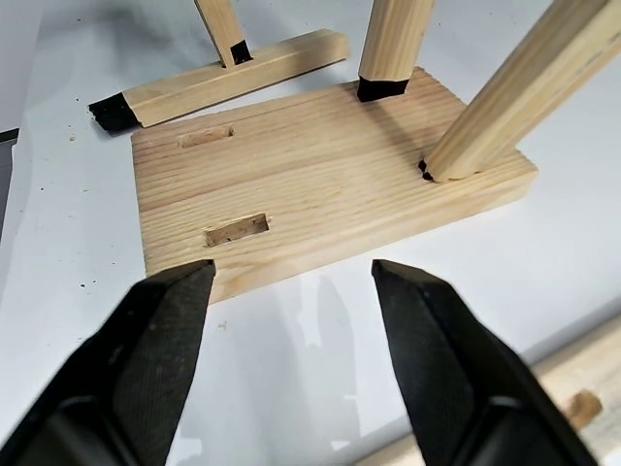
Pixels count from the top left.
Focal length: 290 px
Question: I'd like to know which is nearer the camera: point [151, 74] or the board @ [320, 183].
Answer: the board @ [320, 183]

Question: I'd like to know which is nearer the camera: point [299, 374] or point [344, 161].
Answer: point [299, 374]

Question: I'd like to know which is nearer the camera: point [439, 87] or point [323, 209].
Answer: point [323, 209]

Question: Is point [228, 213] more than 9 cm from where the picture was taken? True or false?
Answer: true

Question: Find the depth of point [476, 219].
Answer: approx. 18.4 cm

